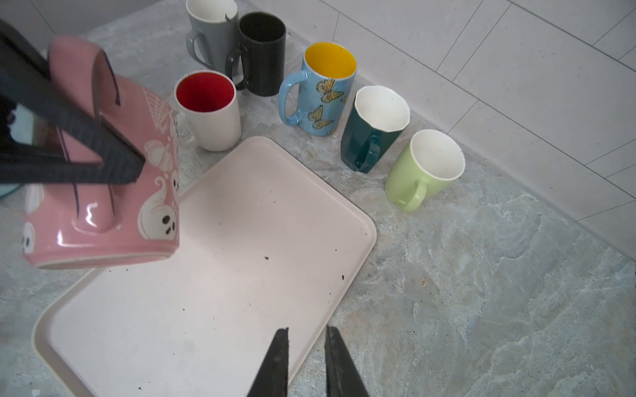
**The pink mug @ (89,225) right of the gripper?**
no

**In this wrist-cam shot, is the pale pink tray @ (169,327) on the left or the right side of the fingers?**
left

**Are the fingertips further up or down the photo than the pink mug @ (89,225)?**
down

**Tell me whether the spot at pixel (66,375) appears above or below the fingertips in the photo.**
below

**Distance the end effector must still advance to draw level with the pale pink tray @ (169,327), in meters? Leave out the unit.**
0.127

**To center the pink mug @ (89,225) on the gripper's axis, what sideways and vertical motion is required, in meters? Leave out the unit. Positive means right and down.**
(-0.118, -0.027)

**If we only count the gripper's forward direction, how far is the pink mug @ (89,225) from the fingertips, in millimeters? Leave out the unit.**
47

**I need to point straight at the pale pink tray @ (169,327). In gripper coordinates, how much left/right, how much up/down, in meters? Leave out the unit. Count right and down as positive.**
(-0.166, 0.152)

